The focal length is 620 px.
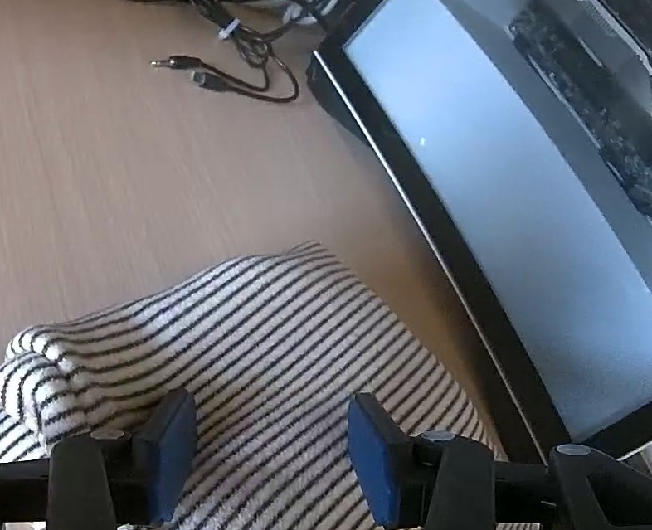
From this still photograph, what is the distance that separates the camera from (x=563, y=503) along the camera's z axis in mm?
80

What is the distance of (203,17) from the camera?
42.3 cm

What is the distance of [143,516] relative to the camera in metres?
0.098

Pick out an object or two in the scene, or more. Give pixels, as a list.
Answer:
- glass-sided computer case (640, 85)

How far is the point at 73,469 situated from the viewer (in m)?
0.086
